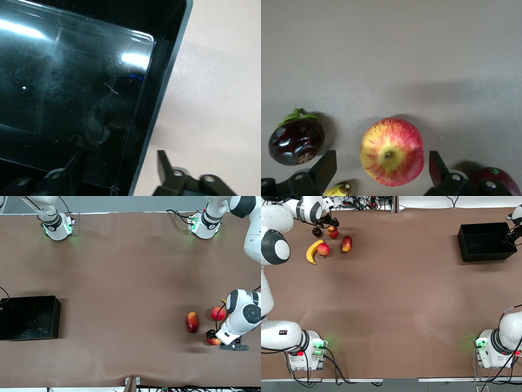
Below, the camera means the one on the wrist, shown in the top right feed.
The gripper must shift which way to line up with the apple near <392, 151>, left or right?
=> right
